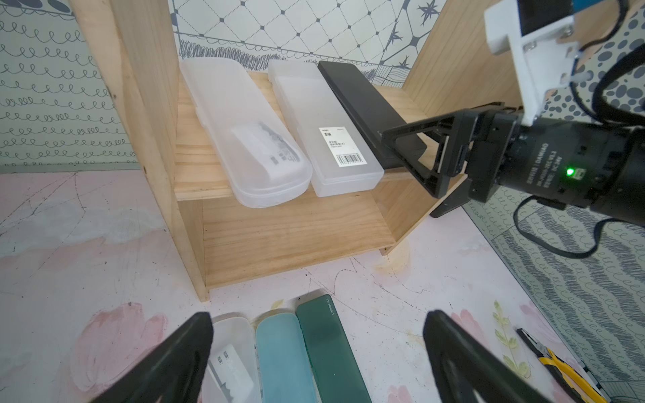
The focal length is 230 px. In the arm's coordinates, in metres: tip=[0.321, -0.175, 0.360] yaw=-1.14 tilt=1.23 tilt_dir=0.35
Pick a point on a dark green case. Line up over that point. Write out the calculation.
Dark green case: at (337, 374)
Spot straight below the gripper: (267, 392)
Gap right in the picture ≈ 0.104 m
Gap up in the picture ≈ 0.021 m
Picture right, in the arm's axes = (cos(yaw), sin(yaw)) = (cos(-1.14), sin(-1.14)) = (0.418, -0.909)
Picture up, in the arm's axes = (-sin(yaw), cos(yaw)) = (0.909, 0.418)
Move = gap right · picture right + gap up · picture up = 0.104 · (0.418, -0.909) + 0.021 · (0.909, 0.418) = (0.063, -0.086) m
Target = tip + move = (0.321, -0.175) + (0.063, -0.086) = (0.384, -0.261) m
Distance to move = √(0.063² + (-0.086)²) = 0.107 m
Lined up before moving (within 0.02 m)? 0.107 ≥ 0.02, so no
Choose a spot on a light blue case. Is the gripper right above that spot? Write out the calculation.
Light blue case: at (285, 368)
Spot straight below the gripper: (267, 392)
Gap right in the picture ≈ 0.024 m
Gap up in the picture ≈ 0.028 m
Picture right, in the arm's axes = (cos(yaw), sin(yaw)) = (cos(-1.14), sin(-1.14)) = (0.418, -0.909)
Picture up, in the arm's axes = (-sin(yaw), cos(yaw)) = (0.909, 0.418)
Move = gap right · picture right + gap up · picture up = 0.024 · (0.418, -0.909) + 0.028 · (0.909, 0.418) = (0.035, -0.010) m
Target = tip + move = (0.321, -0.175) + (0.035, -0.010) = (0.356, -0.185) m
Distance to move = √(0.035² + (-0.010)²) = 0.036 m
Lined up (within 0.02 m)? 0.036 ≥ 0.02, so no
